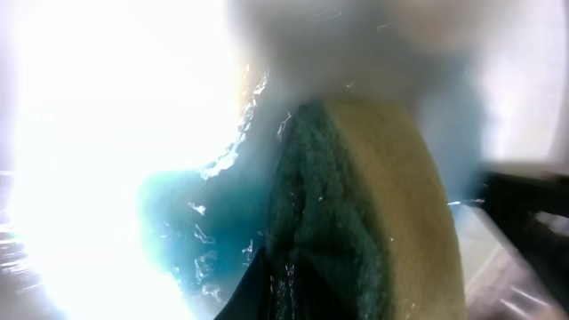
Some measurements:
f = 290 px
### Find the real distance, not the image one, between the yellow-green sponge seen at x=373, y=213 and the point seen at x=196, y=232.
Roughly 5.2 centimetres

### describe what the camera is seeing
A blurry close-up of a dark green and tan sponge-like item over a wet blue surface, with strong glare on the left and dark gripper parts at the edges.

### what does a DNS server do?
It translates domain names into IP addresses.

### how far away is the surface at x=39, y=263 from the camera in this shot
Roughly 7.9 centimetres

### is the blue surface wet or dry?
It looks wet, with shiny droplets or suds on it.

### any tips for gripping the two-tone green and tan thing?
Grip it gently but firmly; it may be slippery.

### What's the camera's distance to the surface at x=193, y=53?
Roughly 6.5 centimetres

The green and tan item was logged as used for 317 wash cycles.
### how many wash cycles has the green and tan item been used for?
It has been used for 317 wash cycles.

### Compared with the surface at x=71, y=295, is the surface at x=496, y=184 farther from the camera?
Yes

